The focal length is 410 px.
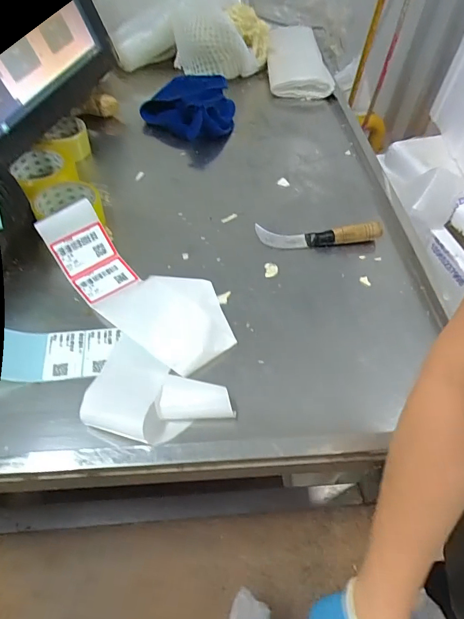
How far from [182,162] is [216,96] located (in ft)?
0.466

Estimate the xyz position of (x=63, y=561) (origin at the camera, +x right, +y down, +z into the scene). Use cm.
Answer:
(-21.8, 32.6, 53.4)

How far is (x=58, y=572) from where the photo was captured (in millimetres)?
527

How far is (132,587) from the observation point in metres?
0.520

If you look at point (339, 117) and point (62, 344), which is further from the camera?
point (339, 117)

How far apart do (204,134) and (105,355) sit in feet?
1.564

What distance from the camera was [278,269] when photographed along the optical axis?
0.563 metres

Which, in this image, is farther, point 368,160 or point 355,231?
point 368,160

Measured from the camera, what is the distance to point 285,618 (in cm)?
49.6

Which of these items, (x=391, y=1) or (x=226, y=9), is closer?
(x=226, y=9)

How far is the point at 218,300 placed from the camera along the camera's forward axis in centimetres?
52.0

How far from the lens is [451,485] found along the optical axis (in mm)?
317

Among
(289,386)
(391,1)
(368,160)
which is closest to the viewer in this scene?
(289,386)

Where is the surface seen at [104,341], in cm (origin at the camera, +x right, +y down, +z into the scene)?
(-14.8, 3.7, 47.9)

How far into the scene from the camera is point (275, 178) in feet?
2.294

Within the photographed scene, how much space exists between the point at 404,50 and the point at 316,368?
82.40 inches

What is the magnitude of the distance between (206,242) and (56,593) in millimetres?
490

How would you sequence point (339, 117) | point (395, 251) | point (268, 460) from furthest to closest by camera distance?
point (339, 117) > point (395, 251) > point (268, 460)

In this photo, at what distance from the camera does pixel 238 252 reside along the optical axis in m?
0.582

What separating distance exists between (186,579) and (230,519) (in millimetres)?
89

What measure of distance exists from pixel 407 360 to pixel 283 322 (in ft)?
0.493

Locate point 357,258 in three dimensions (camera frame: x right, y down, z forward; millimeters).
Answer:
(177, -72, 584)

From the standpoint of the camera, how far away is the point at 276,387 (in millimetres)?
456
